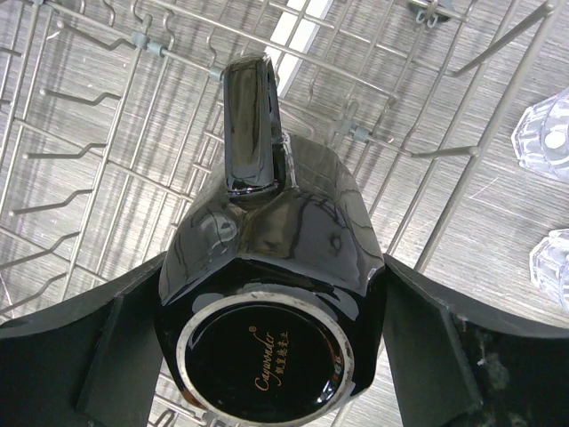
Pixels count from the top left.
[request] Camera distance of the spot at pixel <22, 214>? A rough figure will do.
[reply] approximately 38 cm
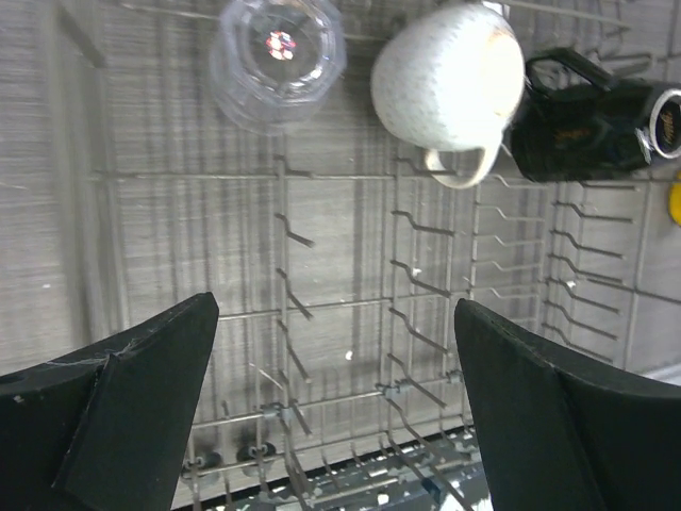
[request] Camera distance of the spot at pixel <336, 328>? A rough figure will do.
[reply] approximately 40 cm
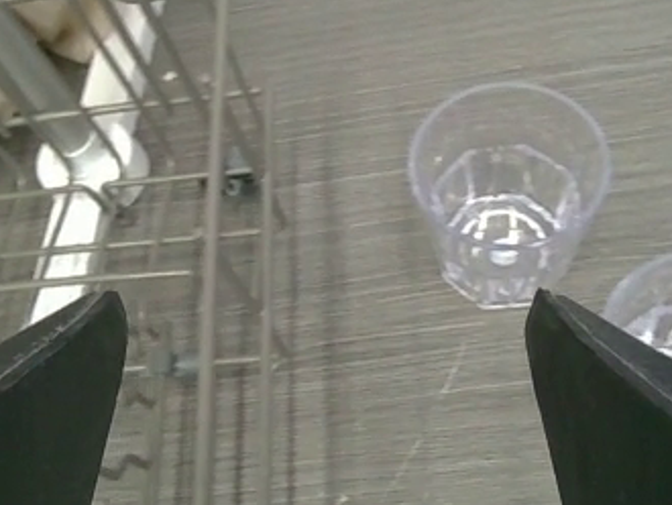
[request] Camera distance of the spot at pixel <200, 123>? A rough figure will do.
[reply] approximately 48 cm
